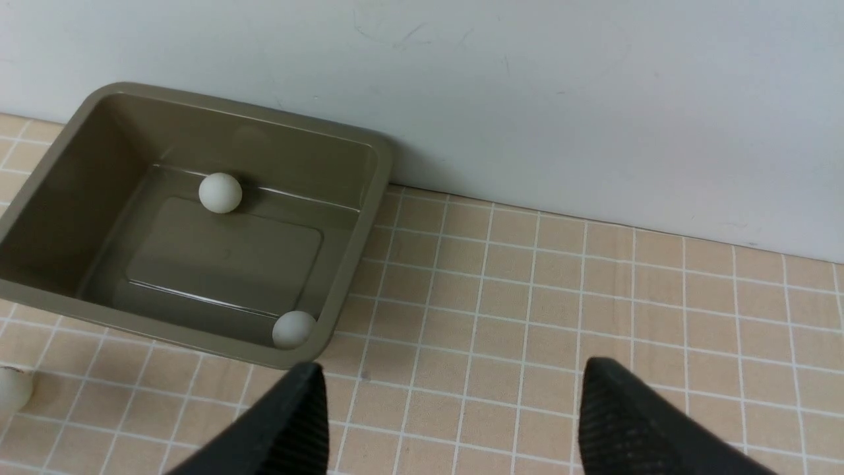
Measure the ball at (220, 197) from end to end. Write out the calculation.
True span ~ 4.0 cm
Edge pixels: (220, 173), (220, 213)
Apparent span = 213 - 173 = 40 px
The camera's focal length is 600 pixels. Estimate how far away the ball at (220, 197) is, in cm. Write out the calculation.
Distance = focal length * true span / apparent span = 600 * 4.0 / 40 = 60.0 cm
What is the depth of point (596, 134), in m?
0.504
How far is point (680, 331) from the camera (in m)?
0.551
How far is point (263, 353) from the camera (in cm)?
44.9
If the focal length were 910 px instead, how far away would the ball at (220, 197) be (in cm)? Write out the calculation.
Distance = focal length * true span / apparent span = 910 * 4.0 / 40 = 91.0 cm
